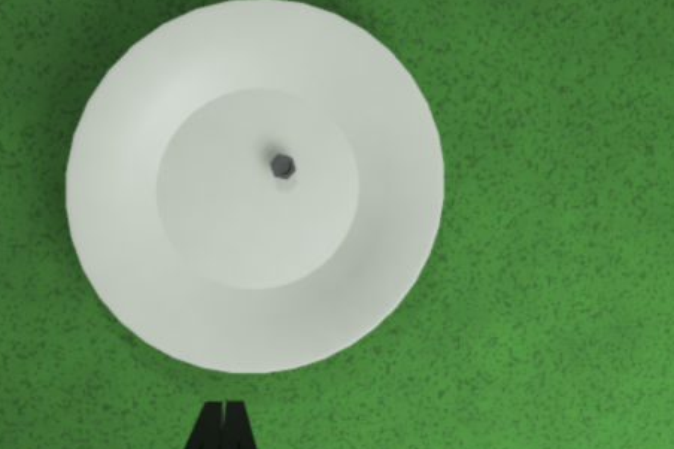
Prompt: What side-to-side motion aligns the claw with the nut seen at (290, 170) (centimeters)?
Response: right: 2.6

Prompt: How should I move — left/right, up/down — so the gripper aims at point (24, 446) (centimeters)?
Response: left: 13.5 and down: 16.2

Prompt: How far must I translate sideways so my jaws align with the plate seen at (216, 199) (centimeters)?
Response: left: 1.6

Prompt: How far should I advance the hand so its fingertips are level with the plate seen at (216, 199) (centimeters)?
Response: 20.0

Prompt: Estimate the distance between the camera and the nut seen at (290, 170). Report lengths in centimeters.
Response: 32.0

